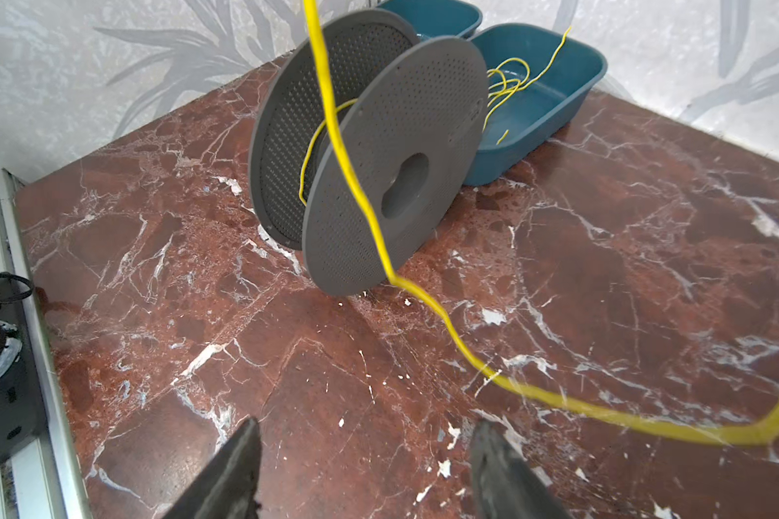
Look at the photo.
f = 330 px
Question: Along the direction of approach, how far does the grey spool located at (411, 128) lie ahead of the tips?
Answer: ~16.7 cm.

Question: what move, relative to the hand itself, reaches the black perforated spool located at (368, 36)
Answer: Right 0.9 cm; up 10.5 cm; forward 21.3 cm.

Question: Is the gripper lined up with the grey spool located at (411, 128) to within 2.7 cm? Write 1 for yes and 0 for no.
Answer: 0

